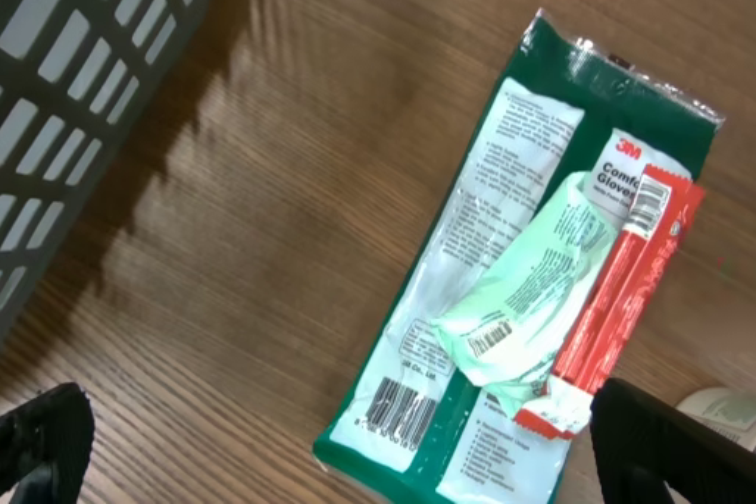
Q1. Along the horizontal axis, does the gripper sit right of the grey basket @ column 22, row 60? Return a boolean.
A1. true

Q2. The green packet @ column 421, row 438 is fixed in place; which horizontal direction should the grey basket @ column 22, row 60 be shifted to reach it?
A2. right

Q3. To end up at the grey basket @ column 22, row 60, does the green packet @ column 421, row 438 have to move farther from the camera or closer to it?
A3. closer

Q4. To land on the green packet @ column 421, row 438, should the grey basket @ column 22, row 60 move up or down on screen?
A4. down

